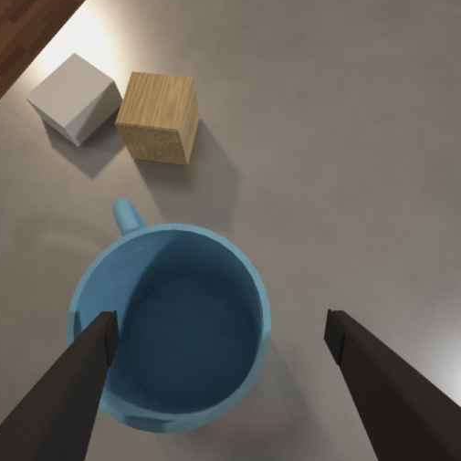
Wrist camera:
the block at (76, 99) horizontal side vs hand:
left
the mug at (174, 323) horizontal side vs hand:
left
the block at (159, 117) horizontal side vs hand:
left
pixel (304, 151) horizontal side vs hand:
right
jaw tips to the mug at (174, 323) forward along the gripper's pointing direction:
7.8 cm
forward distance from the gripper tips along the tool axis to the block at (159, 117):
13.1 cm
